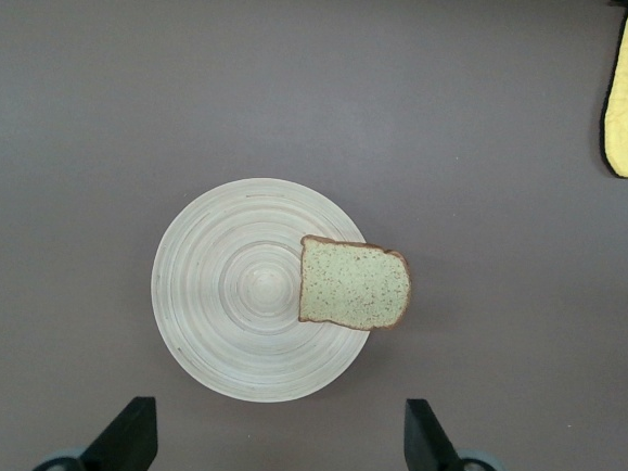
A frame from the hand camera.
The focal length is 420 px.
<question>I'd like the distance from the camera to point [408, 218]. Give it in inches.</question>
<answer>It's about 22.5 inches away.</answer>
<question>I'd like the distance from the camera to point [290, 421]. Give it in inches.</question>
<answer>It's about 23.6 inches away.</answer>
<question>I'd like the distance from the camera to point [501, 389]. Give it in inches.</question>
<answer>It's about 23.0 inches away.</answer>
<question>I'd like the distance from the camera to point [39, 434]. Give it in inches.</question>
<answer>It's about 23.9 inches away.</answer>
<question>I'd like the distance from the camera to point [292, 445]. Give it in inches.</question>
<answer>It's about 23.7 inches away.</answer>
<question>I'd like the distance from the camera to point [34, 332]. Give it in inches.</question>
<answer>It's about 23.5 inches away.</answer>
